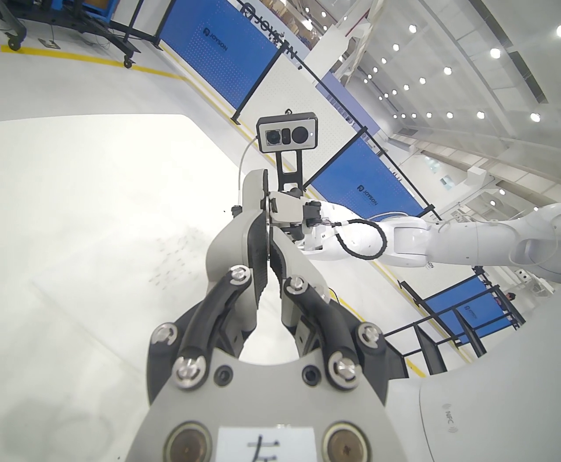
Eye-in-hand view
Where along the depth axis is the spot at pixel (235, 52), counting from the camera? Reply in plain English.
The z-distance from the camera to the spot at pixel (235, 52) is 2.49 metres.
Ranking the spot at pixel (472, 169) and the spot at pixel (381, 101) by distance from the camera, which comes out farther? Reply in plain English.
Of the spot at pixel (472, 169) and the spot at pixel (381, 101), the one with the larger depth is the spot at pixel (381, 101).
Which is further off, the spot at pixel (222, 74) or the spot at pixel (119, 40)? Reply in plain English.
Of the spot at pixel (222, 74) and the spot at pixel (119, 40), the more distant from the viewpoint is the spot at pixel (222, 74).
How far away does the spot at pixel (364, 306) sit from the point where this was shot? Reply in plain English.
The depth of the spot at pixel (364, 306) is 2.25 metres.
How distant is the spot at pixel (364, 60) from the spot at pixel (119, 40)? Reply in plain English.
Going straight from the spot at pixel (119, 40) to the spot at pixel (364, 60) covers 6.00 metres.
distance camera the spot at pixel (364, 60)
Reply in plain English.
The spot at pixel (364, 60) sits 5.39 metres from the camera.
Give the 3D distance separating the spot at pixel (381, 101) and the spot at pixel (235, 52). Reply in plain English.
The straight-line distance between the spot at pixel (381, 101) and the spot at pixel (235, 52) is 4.95 metres.
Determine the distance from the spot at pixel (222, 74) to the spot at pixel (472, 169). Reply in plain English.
The distance separating the spot at pixel (222, 74) and the spot at pixel (472, 169) is roughly 5.71 metres.
